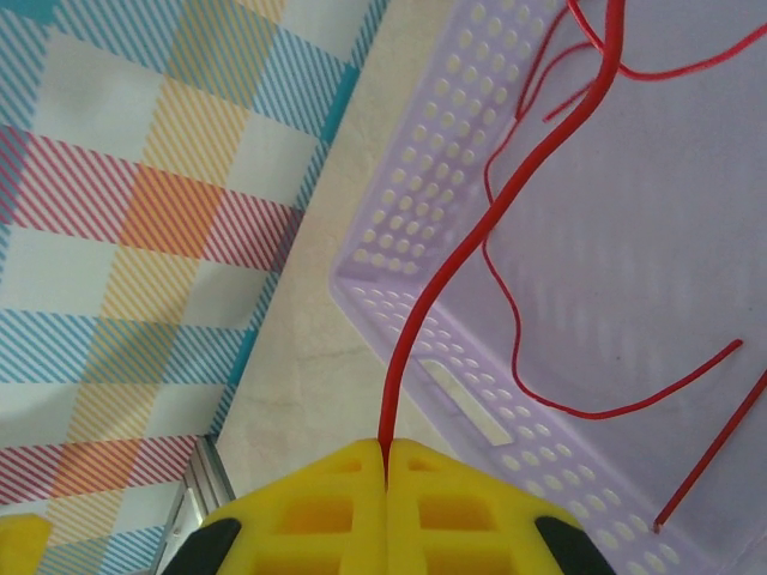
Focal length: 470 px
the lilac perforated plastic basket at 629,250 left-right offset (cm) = right 13
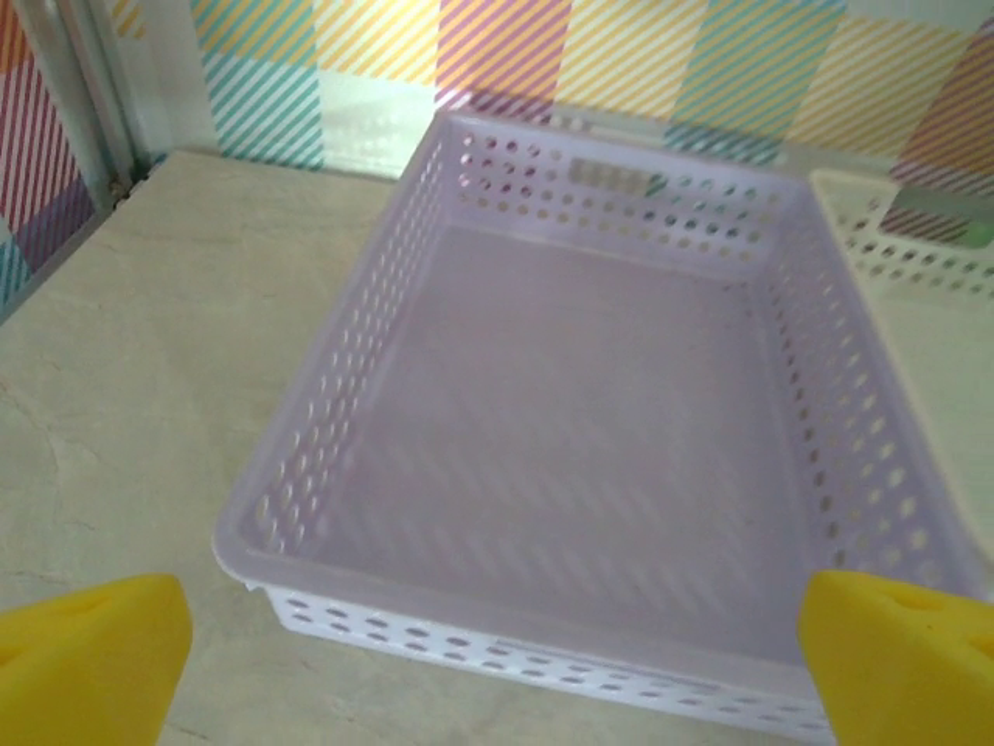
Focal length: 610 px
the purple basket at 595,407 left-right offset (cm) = right 6
